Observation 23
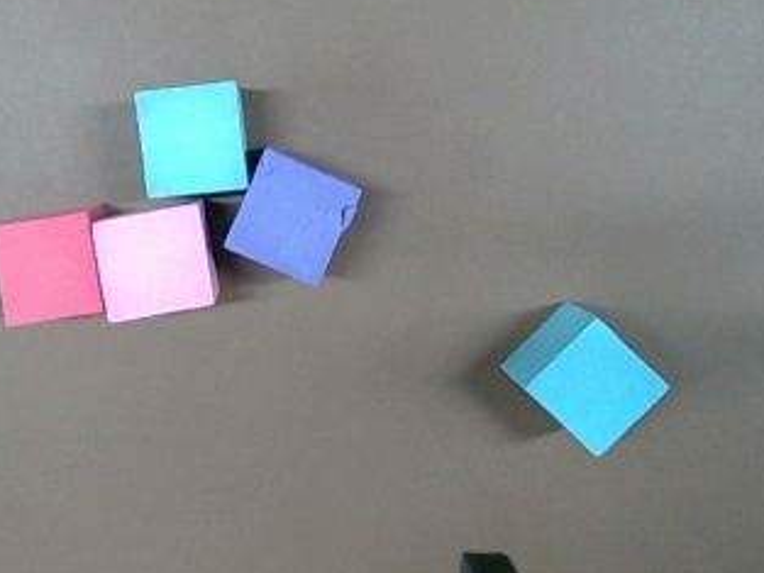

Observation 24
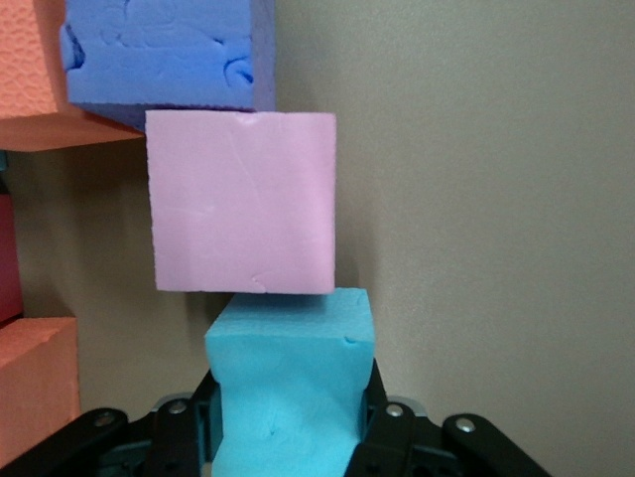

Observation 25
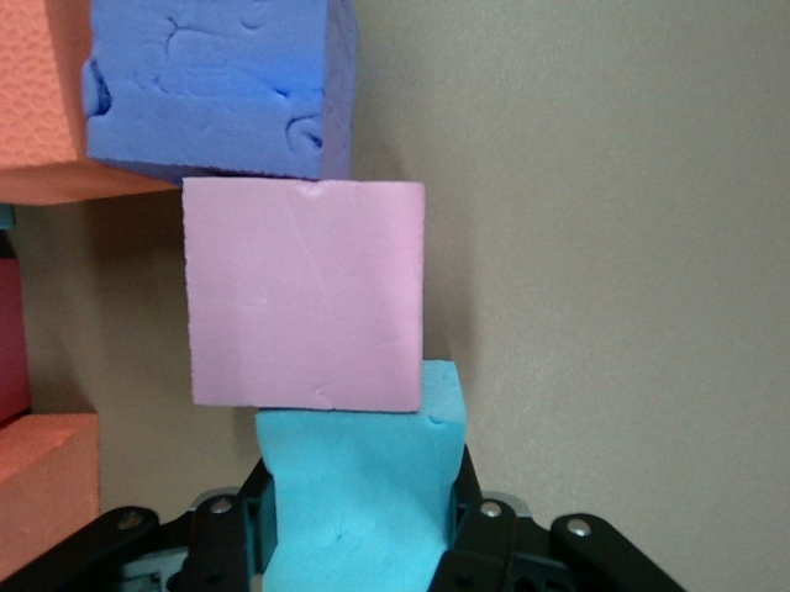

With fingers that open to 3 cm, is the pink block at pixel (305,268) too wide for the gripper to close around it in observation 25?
Yes.
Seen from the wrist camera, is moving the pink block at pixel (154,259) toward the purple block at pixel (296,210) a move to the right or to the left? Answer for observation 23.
right
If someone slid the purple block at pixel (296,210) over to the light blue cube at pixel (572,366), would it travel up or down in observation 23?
down
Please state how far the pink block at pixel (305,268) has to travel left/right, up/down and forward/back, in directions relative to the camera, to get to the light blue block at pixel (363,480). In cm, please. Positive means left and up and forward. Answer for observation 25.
-1.3, -5.5, +0.9
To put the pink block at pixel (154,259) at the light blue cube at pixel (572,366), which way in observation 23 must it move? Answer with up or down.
down
